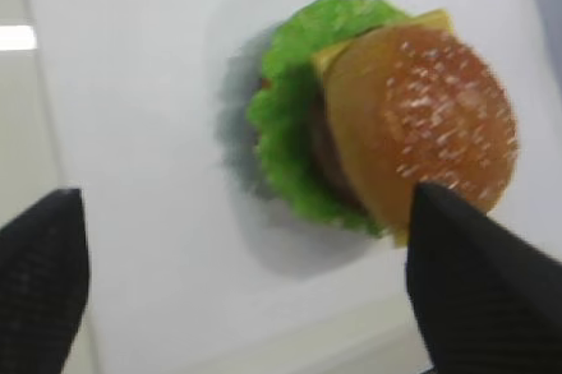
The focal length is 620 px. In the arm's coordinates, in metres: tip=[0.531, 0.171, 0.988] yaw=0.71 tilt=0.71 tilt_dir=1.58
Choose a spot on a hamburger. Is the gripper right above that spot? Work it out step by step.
Hamburger: pixel (400, 128)
Where the gripper would land: (64, 229)
Offset right in the image ≈ 0.107 m
Offset up in the image ≈ 0.037 m
Image right, in the arm's axes = (cos(yaw), sin(yaw)) = (cos(0.71), sin(0.71)) = (0.758, 0.652)
Image up, in the arm's axes = (-sin(yaw), cos(yaw)) = (-0.652, 0.758)
Move = offset right × image right + offset up × image up = 0.107 × (0.758, 0.652) + 0.037 × (-0.652, 0.758) = (0.057, 0.098) m
Target = tip + move = (0.531, 0.171) + (0.057, 0.098) = (0.588, 0.269) m
Distance to move = √(0.057² + 0.098²) = 0.113 m
Lined up (within 0.02 m)? 0.113 ≥ 0.02, so no
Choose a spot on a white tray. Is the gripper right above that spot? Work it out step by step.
White tray: pixel (87, 87)
Where the gripper would land: (64, 229)
Offset right in the image ≈ 0.008 m
Offset up in the image ≈ 0.057 m
Image right, in the arm's axes = (cos(yaw), sin(yaw)) = (cos(0.71), sin(0.71)) = (0.758, 0.652)
Image up, in the arm's axes = (-sin(yaw), cos(yaw)) = (-0.652, 0.758)
Move = offset right × image right + offset up × image up = 0.008 × (0.758, 0.652) + 0.057 × (-0.652, 0.758) = (-0.031, 0.048) m
Target = tip + move = (0.531, 0.171) + (-0.031, 0.048) = (0.500, 0.219) m
Distance to move = √((-0.031)² + 0.048²) = 0.057 m
Lined up (within 0.02 m)? 0.057 ≥ 0.02, so no
